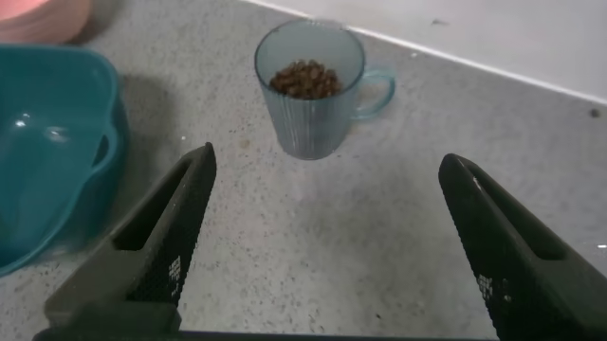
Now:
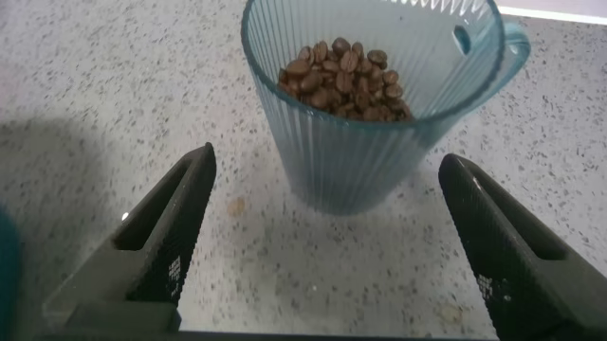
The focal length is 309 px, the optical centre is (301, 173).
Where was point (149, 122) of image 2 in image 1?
[206, 88]
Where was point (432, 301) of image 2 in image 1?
[338, 213]
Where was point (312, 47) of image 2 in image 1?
[297, 62]
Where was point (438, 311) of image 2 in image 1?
[340, 218]
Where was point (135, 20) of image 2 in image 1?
[208, 23]
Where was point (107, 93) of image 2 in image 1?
[184, 67]
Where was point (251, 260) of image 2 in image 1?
[246, 172]
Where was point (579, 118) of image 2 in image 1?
[468, 134]
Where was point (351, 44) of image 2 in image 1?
[318, 64]
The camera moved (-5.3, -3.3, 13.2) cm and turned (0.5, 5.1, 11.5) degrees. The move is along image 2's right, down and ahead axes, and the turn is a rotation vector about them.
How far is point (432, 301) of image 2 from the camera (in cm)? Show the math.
Match in image 1: (338, 213)
Lens distortion: small
Corrected for the turn = (338, 213) rotated by (-0.5, -5.1, -11.5) degrees = (318, 210)
Parallax in x = 318 - 432 = -114 px
Pixels from centre = 318 - 301 = 17 px
Depth = (focal length * move right - pixels from centre * move ahead) / parallax = (309 * (-5.3) - 17 * 13.2) / (-114) = (-1637.7 - 224.4) / (-114) = -1862.1 / (-114) = 16.3 cm
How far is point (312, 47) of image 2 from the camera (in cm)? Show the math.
Match in image 1: (297, 62)
Lens distortion: small
Corrected for the turn = (297, 62) rotated by (-0.5, -5.1, -11.5) degrees = (248, 70)
Parallax in x = 248 - 312 = -64 px
Pixels from centre = 248 - 301 = -53 px
Depth = (focal length * move right - pixels from centre * move ahead) / parallax = (309 * (-5.3) - (-53) * 13.2) / (-64) = (-1637.7 - (-699.6)) / (-64) = -938.1 / (-64) = 14.7 cm
